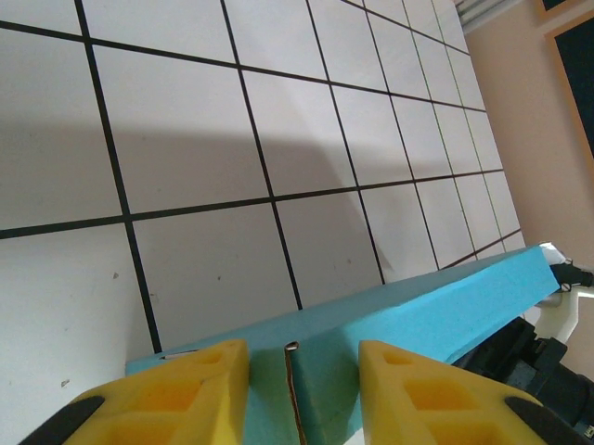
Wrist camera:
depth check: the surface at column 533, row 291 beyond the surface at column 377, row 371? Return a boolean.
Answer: true
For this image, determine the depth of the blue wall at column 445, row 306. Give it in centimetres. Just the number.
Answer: 13.0
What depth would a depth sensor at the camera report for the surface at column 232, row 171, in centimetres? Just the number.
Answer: 24.1
